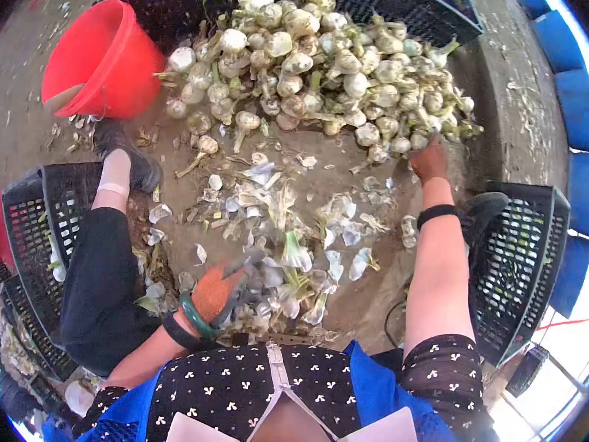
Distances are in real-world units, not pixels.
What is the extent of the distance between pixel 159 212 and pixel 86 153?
32.2cm

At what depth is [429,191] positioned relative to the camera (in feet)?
1.14

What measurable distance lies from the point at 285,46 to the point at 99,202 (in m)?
0.41

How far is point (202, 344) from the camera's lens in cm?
26.7

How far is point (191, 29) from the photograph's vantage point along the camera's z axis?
1.179 feet

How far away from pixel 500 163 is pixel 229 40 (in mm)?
735

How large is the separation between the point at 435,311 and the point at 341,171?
0.35 meters

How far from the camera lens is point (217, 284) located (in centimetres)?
26.6

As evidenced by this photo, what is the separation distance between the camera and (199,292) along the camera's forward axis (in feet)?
0.85

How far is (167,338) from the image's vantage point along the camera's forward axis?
0.23 metres

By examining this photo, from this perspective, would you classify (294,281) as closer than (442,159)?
No

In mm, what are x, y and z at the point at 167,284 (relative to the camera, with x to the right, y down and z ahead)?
(-319, 162, 490)

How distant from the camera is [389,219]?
0.52 m

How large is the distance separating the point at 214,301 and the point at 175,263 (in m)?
0.30

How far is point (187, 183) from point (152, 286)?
0.909 ft

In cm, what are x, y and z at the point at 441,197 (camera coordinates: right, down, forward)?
(25.5, -3.8, 33.2)

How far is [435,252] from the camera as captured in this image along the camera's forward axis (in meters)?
0.27

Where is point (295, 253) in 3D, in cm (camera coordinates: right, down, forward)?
(0.2, 6.8, 47.1)

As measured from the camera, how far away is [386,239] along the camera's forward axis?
1.745ft
